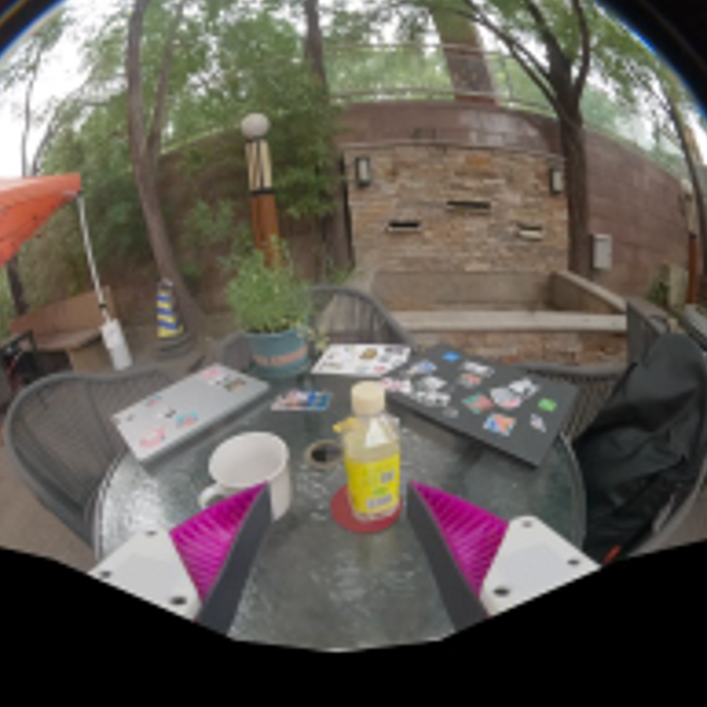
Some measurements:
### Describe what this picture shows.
A two-fingered gripper reaches over an outdoor glass patio table that holds several everyday items, with chairs, trees and a stone wall behind it.

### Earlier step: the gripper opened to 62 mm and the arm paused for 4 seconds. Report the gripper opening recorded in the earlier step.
62 mm

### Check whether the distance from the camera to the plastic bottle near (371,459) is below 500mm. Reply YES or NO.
YES

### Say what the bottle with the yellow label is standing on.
The bottle is standing on a red round coaster.

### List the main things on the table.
laptops, mug, bottle, potted plant, red coaster

